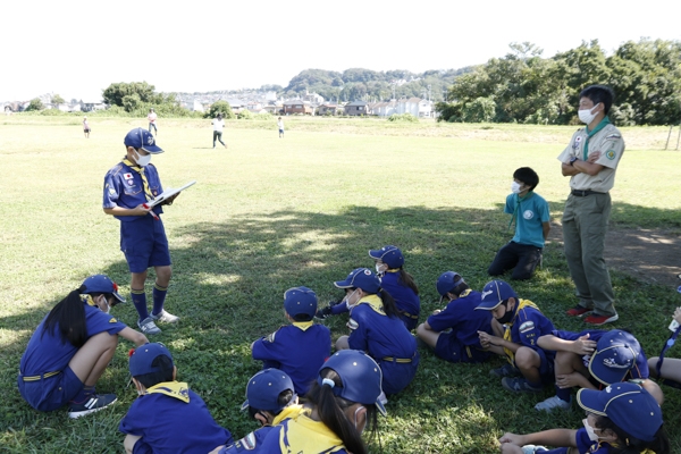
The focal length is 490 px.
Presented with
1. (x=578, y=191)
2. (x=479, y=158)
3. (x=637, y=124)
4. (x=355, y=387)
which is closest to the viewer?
(x=355, y=387)

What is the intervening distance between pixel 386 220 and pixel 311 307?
5283 millimetres

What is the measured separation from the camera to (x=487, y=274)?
579 cm

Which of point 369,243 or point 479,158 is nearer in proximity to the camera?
point 369,243

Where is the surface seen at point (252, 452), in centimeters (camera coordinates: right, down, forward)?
(-38, 97, 211)

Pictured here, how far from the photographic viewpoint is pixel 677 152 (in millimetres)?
20641

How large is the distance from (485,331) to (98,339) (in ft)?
8.93

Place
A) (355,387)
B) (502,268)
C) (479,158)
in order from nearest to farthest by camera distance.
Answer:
(355,387), (502,268), (479,158)

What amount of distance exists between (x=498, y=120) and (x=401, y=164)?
30.9 m

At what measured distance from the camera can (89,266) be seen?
620 cm

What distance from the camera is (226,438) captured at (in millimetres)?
2551

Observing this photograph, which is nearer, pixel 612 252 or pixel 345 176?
pixel 612 252

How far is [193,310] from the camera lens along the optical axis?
15.8 feet

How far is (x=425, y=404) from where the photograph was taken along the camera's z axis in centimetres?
332

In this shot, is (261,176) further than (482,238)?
Yes

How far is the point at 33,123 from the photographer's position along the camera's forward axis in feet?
129

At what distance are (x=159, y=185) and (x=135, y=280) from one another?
2.88ft

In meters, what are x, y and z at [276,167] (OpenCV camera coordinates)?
(-2.03, -1.89, 15.54)

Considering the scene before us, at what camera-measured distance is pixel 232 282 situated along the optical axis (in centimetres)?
557

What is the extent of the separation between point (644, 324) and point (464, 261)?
2.19 m

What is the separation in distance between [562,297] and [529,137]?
24.7 meters

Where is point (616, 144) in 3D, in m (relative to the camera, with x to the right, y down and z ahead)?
(2.38, -0.71, 4.22)

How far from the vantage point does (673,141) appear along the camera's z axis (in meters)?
23.7
